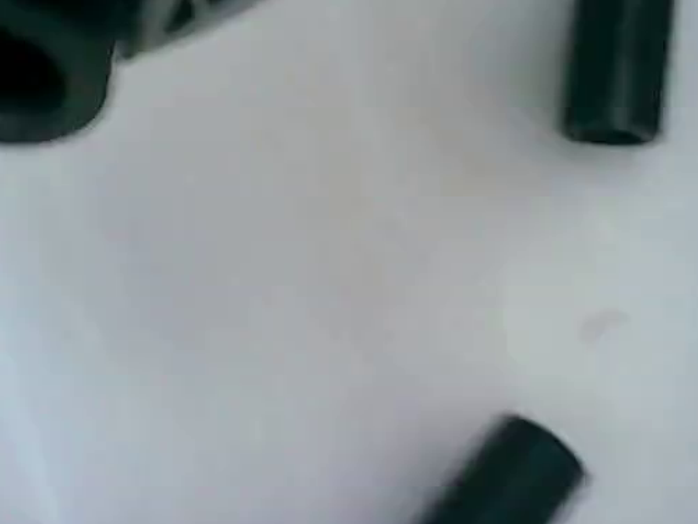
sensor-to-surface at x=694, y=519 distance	8.2 inches
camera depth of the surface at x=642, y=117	7.3 inches
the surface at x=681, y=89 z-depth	7.8 inches
